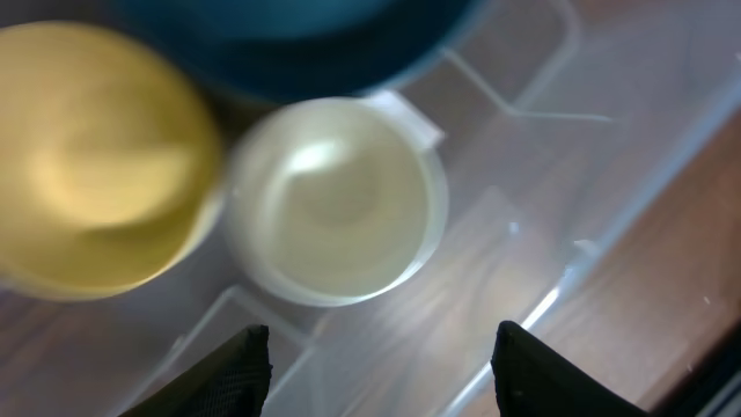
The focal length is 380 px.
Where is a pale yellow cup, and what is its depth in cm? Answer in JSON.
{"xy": [111, 152], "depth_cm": 20.5}
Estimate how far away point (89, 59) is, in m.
0.17
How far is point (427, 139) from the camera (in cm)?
24.7
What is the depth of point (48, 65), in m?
0.17
